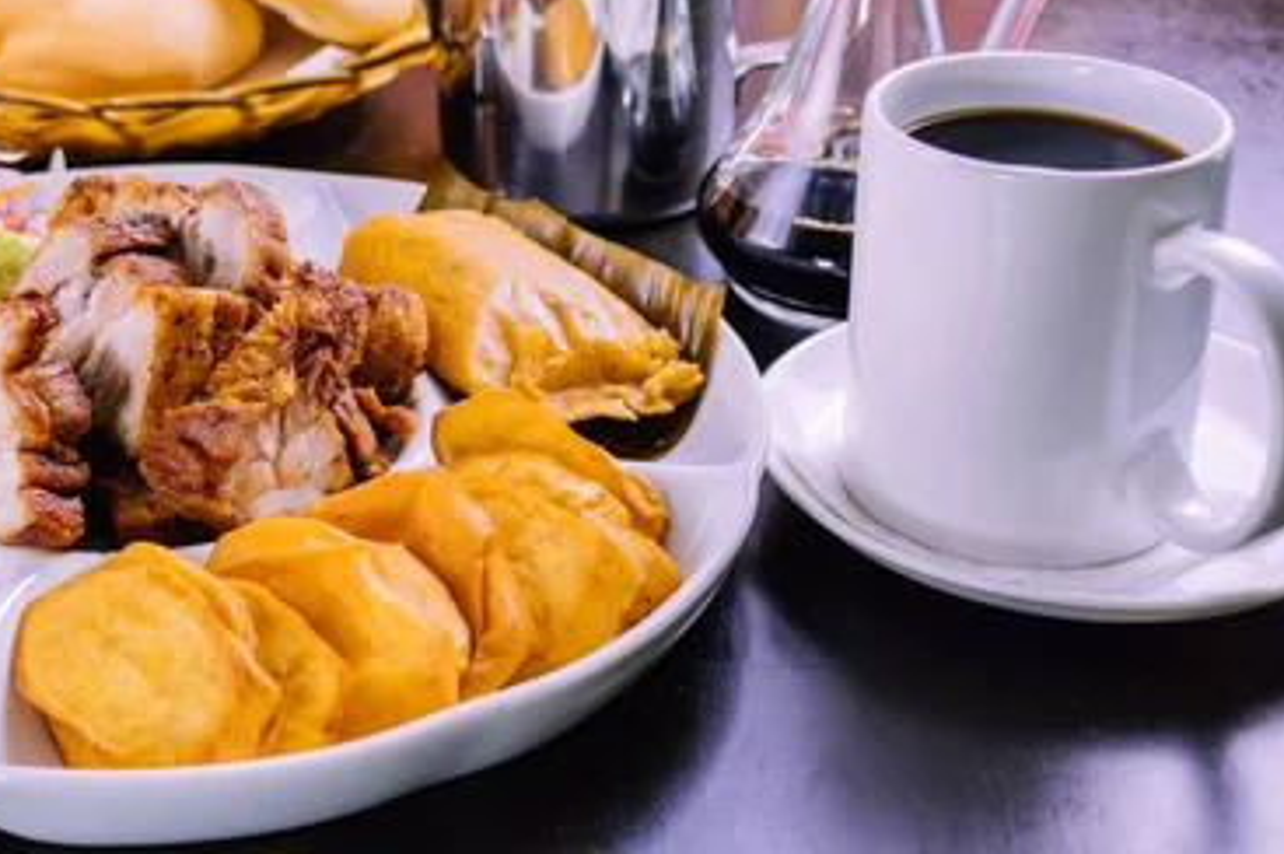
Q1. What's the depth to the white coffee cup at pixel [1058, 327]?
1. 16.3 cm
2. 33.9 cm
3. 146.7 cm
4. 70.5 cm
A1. 4.

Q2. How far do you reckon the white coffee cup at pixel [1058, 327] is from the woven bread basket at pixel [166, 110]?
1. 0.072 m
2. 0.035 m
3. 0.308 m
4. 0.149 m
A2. 3.

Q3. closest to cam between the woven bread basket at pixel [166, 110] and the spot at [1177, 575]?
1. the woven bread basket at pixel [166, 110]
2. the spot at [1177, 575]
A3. 2.

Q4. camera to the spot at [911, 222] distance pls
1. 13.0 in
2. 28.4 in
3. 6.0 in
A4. 2.

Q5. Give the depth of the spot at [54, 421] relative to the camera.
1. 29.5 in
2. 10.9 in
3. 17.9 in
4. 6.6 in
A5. 1.

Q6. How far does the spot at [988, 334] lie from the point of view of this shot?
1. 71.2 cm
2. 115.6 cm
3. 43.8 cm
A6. 1.

